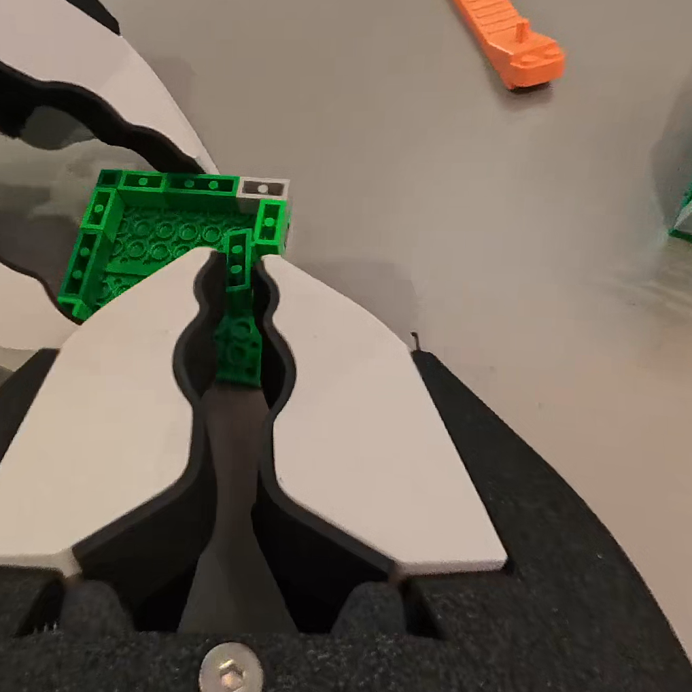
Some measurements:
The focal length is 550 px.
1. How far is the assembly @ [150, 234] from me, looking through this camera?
0.167m
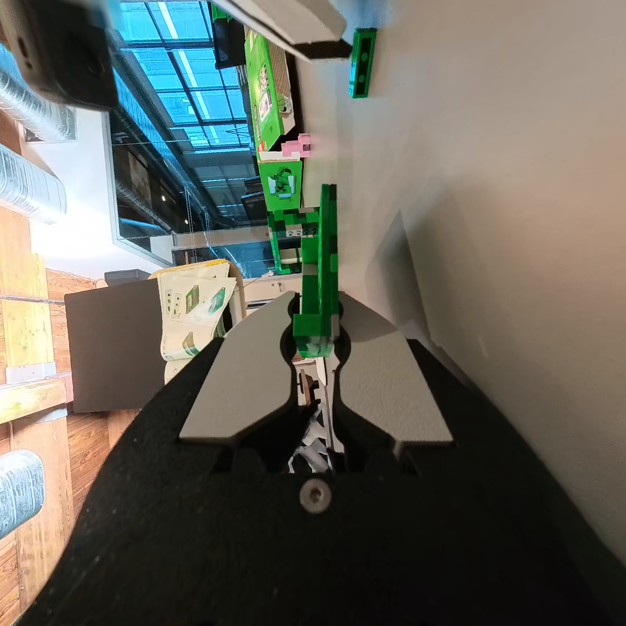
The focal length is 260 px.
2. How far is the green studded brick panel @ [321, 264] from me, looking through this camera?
0.099m
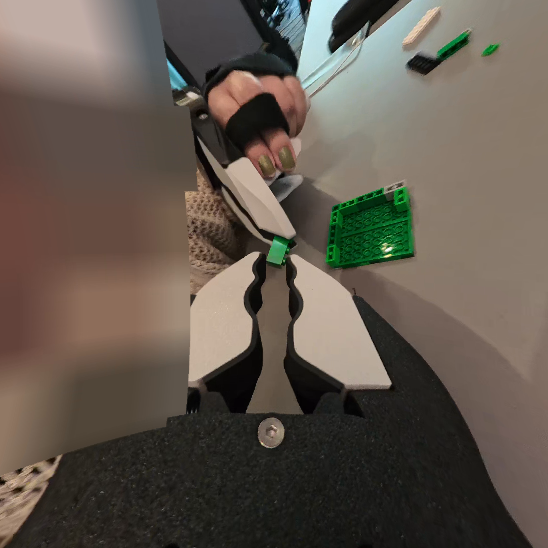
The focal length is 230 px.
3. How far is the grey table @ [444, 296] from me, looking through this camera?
0.145m
